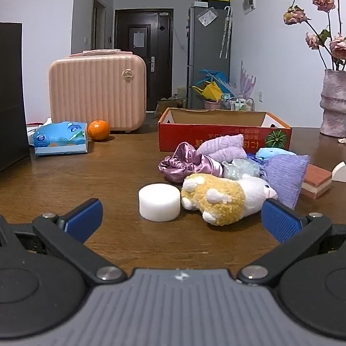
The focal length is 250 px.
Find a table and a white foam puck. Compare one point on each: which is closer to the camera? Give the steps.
Table: pixel (58, 176), depth ≈ 45.3 cm
White foam puck: pixel (159, 202), depth ≈ 33.1 cm
Compare the depths: 33.1 < 45.3
Answer: white foam puck
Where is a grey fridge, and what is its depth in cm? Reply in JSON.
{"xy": [208, 56], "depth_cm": 323.2}
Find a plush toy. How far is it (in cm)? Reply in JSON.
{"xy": [226, 196], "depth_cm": 30.4}
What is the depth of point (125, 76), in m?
0.708
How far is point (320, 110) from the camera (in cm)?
123.8
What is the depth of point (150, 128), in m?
0.822
